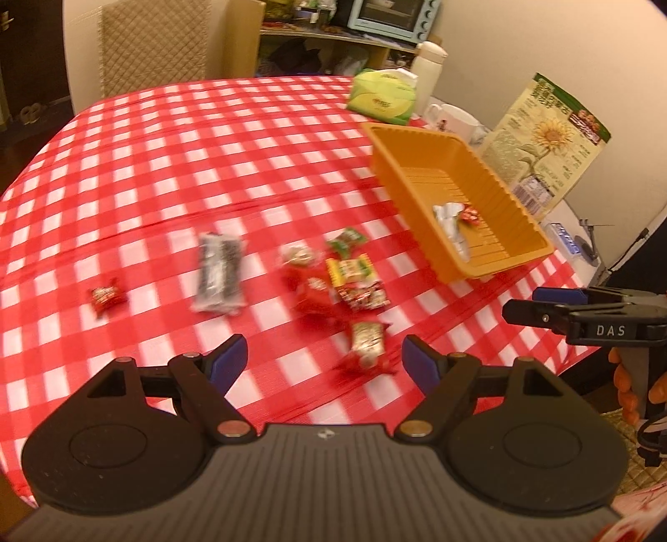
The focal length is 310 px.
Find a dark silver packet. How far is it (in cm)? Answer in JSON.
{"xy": [219, 273], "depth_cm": 27.0}
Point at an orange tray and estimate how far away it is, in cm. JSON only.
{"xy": [421, 150], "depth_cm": 47.7}
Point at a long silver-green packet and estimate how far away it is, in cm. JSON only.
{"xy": [448, 219], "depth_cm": 39.3}
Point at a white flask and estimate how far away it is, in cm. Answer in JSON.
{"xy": [430, 71], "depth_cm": 58.7}
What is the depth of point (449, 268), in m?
0.330
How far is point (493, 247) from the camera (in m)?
0.422
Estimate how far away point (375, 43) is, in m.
1.055
